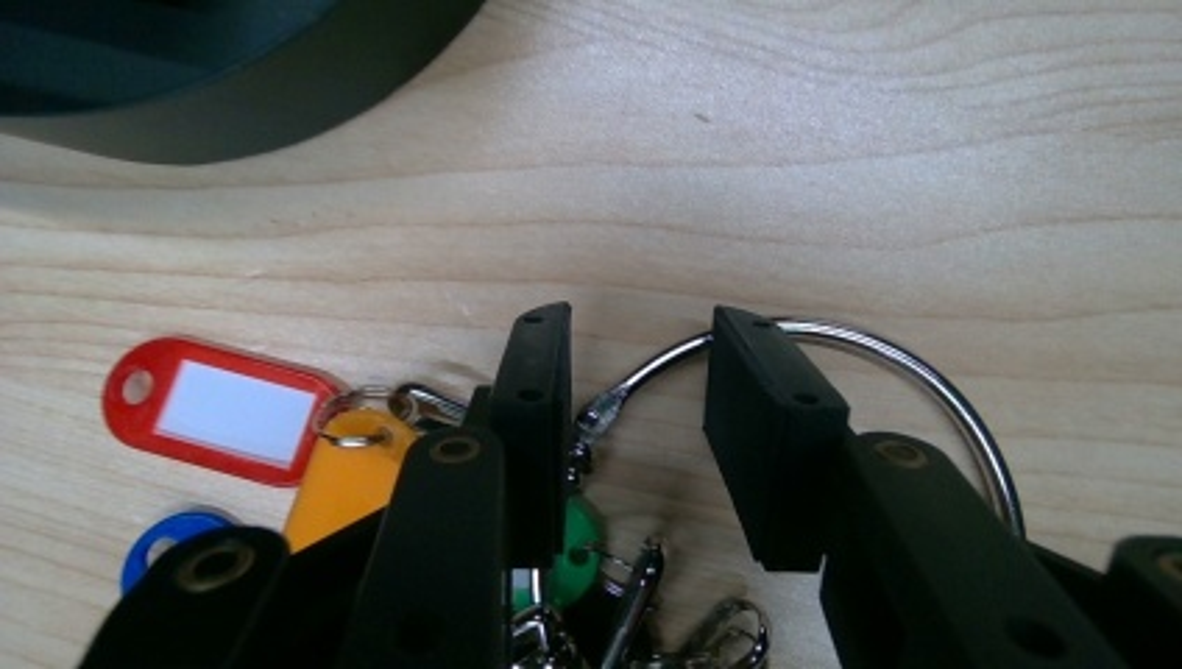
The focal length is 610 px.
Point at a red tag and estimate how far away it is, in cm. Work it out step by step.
Pixel: (210, 405)
Opposite edges: (202, 463), (233, 350)
Apparent size = sqrt((233 - 202)^2 + (463 - 350)^2) = 117 px
True size: about 2.2 cm
Depth = focal length * true size / apparent size = 610 * 2.2 / 117 = 11.5 cm
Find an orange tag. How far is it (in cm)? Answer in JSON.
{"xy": [349, 478], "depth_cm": 10.3}
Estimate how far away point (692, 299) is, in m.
0.111
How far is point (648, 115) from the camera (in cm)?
11.0
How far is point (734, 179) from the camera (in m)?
0.109
